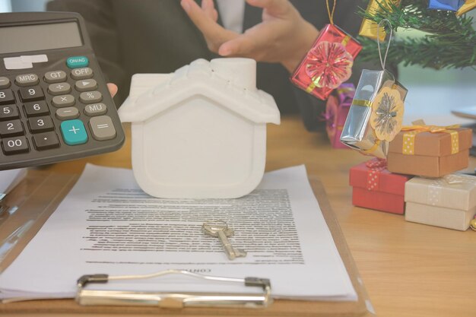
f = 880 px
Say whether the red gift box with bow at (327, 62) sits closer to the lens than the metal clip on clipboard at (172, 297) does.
No.
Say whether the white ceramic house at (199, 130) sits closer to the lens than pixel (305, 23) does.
Yes.
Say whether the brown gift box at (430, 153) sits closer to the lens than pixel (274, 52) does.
Yes.
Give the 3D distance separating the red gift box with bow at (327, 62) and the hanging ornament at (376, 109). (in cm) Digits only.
9.7
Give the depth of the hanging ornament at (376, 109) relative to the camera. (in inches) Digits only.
25.8
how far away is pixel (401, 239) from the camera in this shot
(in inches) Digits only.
25.7
